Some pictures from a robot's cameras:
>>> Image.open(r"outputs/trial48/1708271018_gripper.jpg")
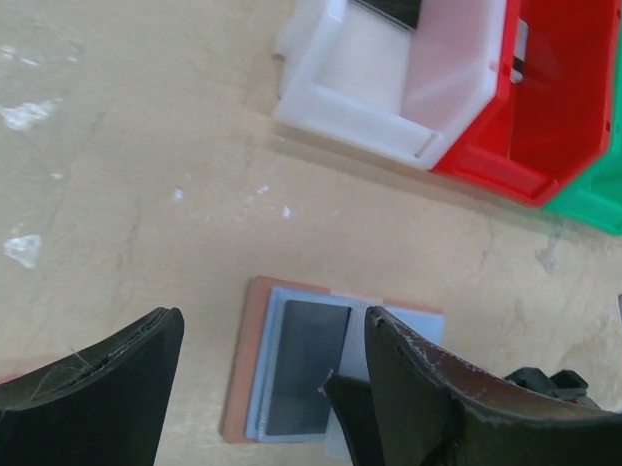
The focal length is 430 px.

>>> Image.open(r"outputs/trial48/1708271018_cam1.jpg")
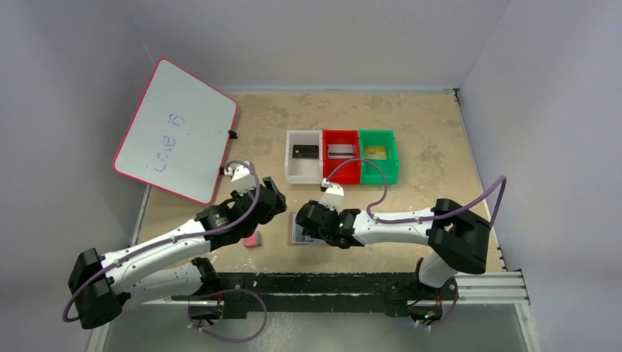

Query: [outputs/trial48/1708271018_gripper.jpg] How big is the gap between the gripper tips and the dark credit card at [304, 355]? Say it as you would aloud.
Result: Fourteen centimetres.
